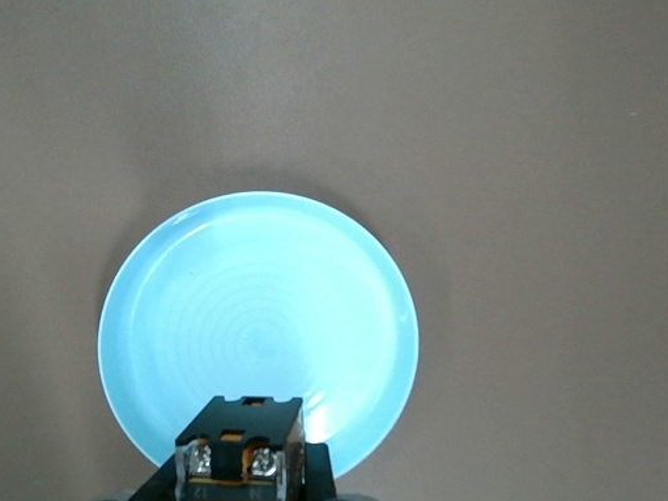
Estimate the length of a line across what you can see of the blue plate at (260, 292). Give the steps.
True size ≈ 18.3 cm
Edge pixels: (101, 320), (418, 341)
Size in pixels = √((418 − 101)² + (341 − 320)²) = 318 px
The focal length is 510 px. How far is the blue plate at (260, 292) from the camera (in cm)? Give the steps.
Distance = focal length × true size ÷ size in pixels = 510 × 18.3 ÷ 318 = 29.3 cm
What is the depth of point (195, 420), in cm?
13.2
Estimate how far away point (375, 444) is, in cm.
31.2
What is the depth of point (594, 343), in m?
0.333
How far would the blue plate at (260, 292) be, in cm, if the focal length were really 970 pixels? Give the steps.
Distance = focal length × true size ÷ size in pixels = 970 × 18.3 ÷ 318 = 55.8 cm
